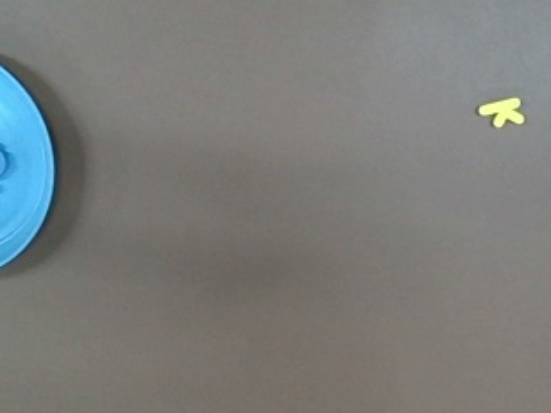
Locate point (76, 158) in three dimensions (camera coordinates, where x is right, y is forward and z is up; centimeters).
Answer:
(-16.8, 61.1, 4.1)

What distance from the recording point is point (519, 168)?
554mm

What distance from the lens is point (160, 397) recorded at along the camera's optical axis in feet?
2.091

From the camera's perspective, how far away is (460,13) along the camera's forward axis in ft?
1.778

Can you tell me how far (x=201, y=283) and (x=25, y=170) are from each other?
0.175 m

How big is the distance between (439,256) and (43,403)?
0.384 m

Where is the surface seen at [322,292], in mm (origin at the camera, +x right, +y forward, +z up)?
(42, 597, -74)

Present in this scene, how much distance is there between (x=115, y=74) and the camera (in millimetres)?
594

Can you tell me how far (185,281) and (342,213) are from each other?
15.1 centimetres

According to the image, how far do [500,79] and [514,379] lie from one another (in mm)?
259

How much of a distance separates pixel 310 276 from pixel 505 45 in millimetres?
250

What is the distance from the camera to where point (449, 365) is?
23.24 inches

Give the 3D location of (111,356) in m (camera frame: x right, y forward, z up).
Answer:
(-0.145, 0.638, -0.135)

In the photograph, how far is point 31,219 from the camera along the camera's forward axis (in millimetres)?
610

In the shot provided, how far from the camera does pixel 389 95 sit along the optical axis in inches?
22.11

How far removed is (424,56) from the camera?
1.810 ft

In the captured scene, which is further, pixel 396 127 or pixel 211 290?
pixel 211 290

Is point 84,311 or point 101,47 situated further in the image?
point 84,311

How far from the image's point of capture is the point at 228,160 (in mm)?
591

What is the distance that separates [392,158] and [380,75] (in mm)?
68
